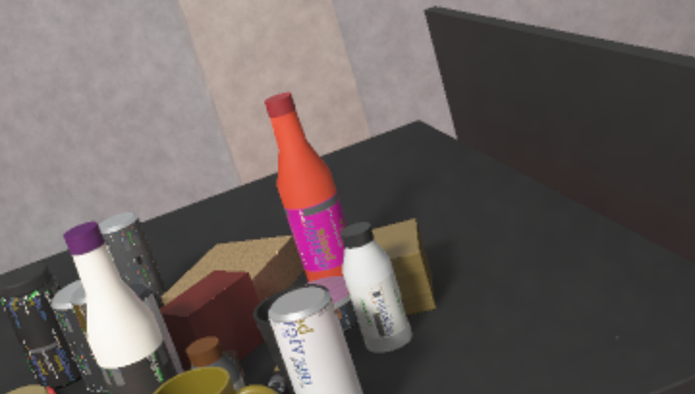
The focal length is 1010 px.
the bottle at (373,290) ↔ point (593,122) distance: 40.6 centimeters
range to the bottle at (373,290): 94.9 centimeters
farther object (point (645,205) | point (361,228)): Point (645,205)
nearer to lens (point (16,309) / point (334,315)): Point (334,315)
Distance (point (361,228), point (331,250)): 14.8 centimeters
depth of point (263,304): 89.2 centimeters
